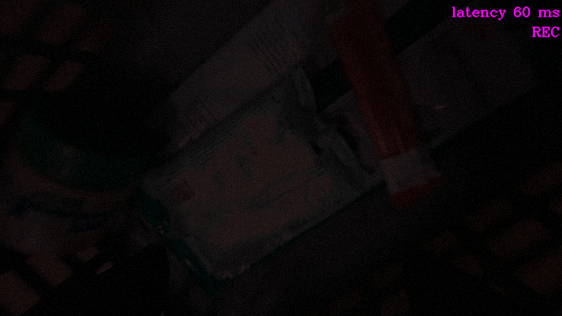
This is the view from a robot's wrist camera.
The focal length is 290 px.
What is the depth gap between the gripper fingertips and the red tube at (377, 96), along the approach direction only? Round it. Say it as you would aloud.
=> Nine centimetres
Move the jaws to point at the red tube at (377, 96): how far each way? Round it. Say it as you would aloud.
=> Right: five centimetres / up: three centimetres
